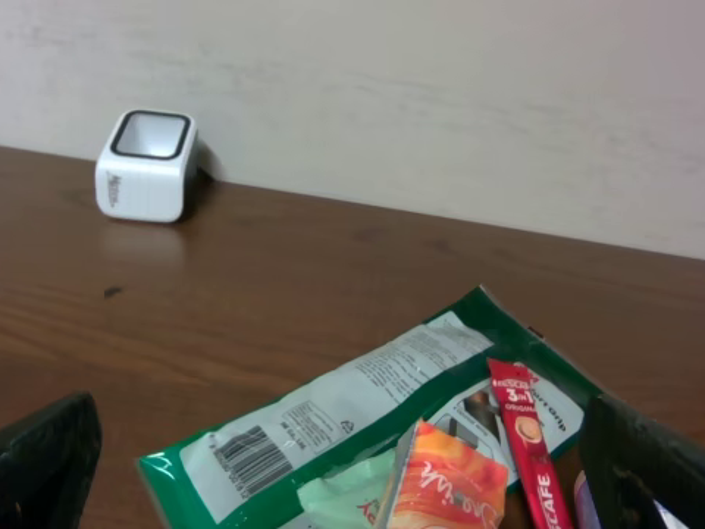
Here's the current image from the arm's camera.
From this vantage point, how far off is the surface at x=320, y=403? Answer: About 11.8 inches from the camera.
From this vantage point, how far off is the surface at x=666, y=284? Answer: About 21.6 inches from the camera.
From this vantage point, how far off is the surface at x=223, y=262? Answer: About 17.8 inches from the camera.
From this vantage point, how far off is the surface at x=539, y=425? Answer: About 11.5 inches from the camera.
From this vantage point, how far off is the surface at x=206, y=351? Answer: About 13.6 inches from the camera.
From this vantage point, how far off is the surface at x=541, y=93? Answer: About 21.4 inches from the camera.
